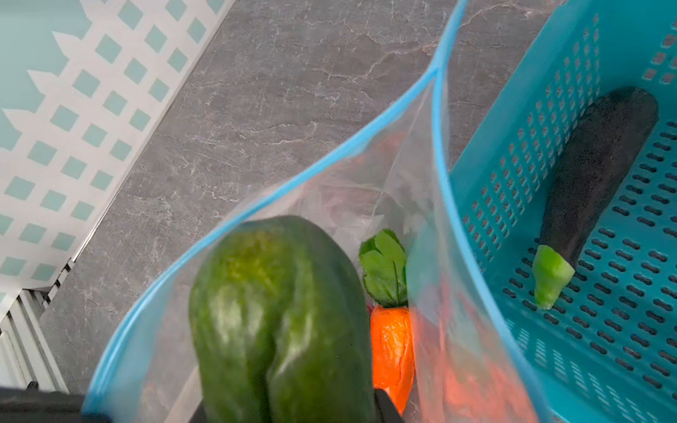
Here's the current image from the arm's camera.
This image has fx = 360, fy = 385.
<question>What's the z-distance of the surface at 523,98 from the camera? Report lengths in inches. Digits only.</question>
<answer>9.2</answer>
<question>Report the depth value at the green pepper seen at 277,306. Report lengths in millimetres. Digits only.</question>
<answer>65</answer>
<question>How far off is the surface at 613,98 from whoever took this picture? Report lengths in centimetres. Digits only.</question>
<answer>28.0</answer>
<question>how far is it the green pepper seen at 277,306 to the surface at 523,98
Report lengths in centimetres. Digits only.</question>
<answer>22.4</answer>
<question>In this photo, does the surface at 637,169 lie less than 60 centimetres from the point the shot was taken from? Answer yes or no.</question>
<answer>Yes.</answer>
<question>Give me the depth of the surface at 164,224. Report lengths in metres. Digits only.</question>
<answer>0.466</answer>
